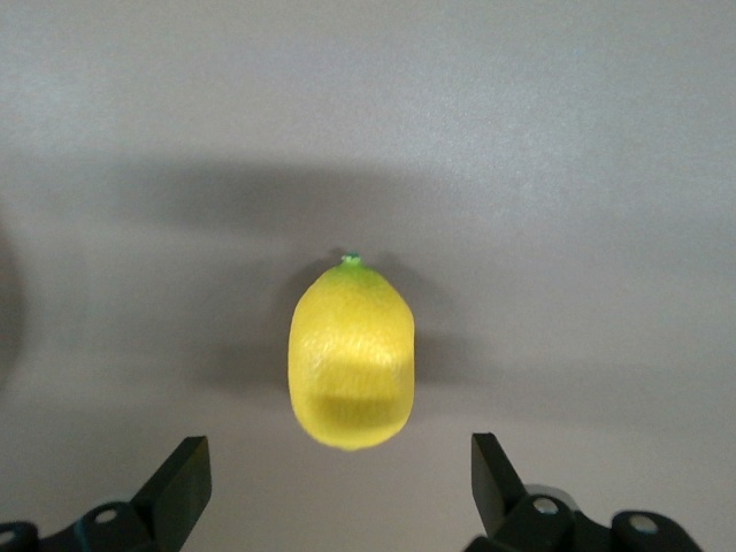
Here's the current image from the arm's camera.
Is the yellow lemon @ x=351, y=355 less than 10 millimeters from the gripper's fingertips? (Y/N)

N.

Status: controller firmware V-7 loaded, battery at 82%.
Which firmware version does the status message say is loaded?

The status message says firmware V-7 is loaded.

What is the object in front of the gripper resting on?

The lemon is resting on a plain grey surface.

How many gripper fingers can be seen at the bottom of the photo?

Two gripper fingers can be seen.

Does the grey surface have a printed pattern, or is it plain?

The grey surface is plain, with no printed pattern.

